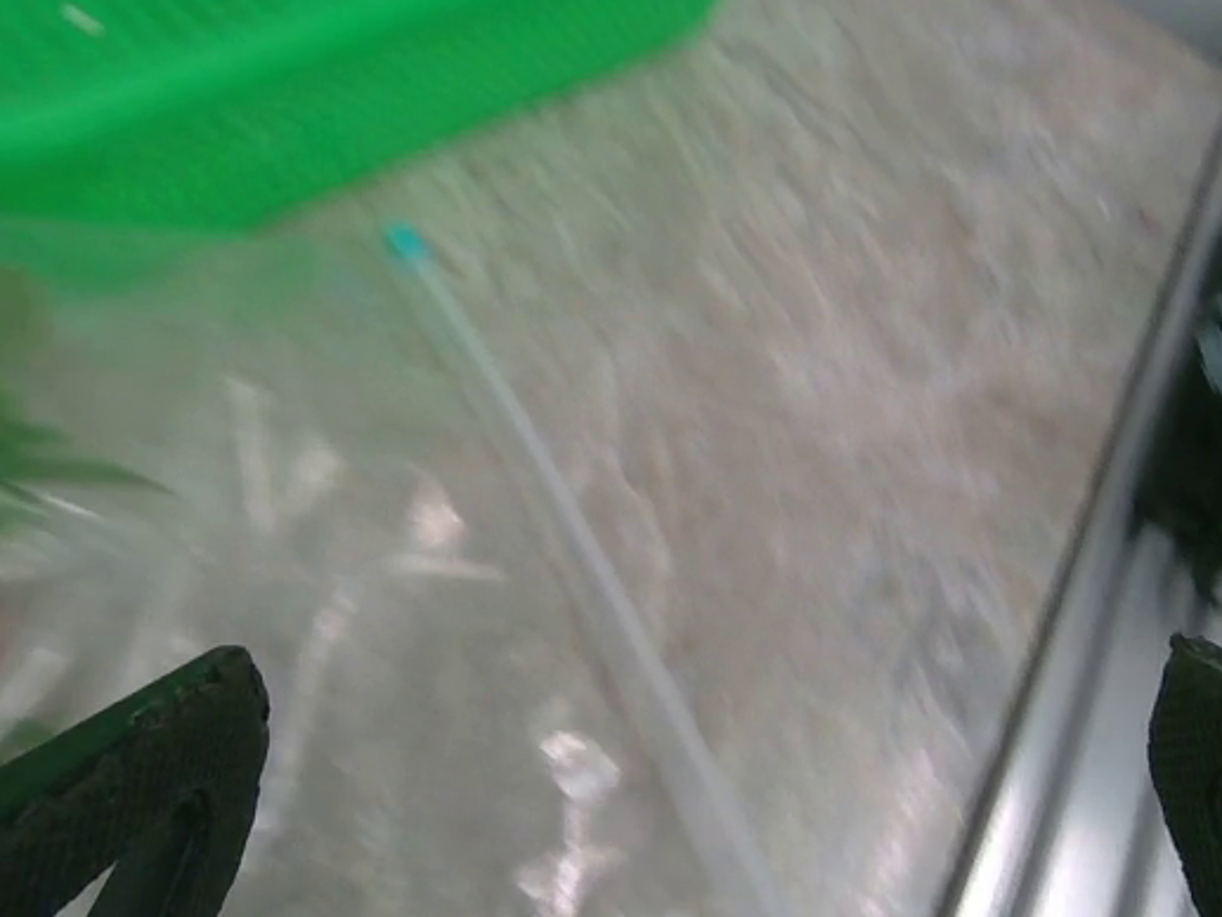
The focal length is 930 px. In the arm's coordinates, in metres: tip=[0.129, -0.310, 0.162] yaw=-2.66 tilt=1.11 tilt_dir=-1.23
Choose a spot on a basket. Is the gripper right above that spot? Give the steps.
Basket: pixel (223, 5)
Where the gripper would land: (524, 880)
Offset right in the image ~ -0.145 m
Offset up in the image ~ 0.284 m
Image right, in the arm's axes = (cos(yaw), sin(yaw)) = (cos(-2.66), sin(-2.66)) = (-0.886, -0.463)
Image up, in the arm's axes = (-sin(yaw), cos(yaw)) = (0.463, -0.886)
Move = offset right * image right + offset up * image up = -0.145 * (-0.886, -0.463) + 0.284 * (0.463, -0.886) = (0.260, -0.184) m
New position = tip + move = (0.129, -0.310) + (0.260, -0.184) = (0.389, -0.494) m
Distance to move = sqrt(0.260**2 + (-0.184)**2) = 0.319 m
Lined up (within 0.02 m)? 0.319 >= 0.02, so no
